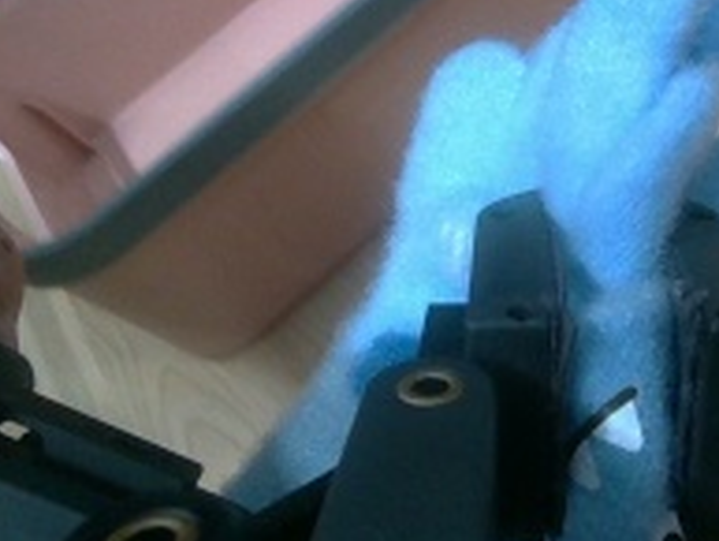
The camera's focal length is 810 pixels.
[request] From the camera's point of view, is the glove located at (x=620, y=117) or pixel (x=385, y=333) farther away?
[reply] pixel (x=385, y=333)
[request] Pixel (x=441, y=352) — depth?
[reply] 8.1 cm
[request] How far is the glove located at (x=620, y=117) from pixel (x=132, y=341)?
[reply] 28.8 cm
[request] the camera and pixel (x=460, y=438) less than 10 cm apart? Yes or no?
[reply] yes
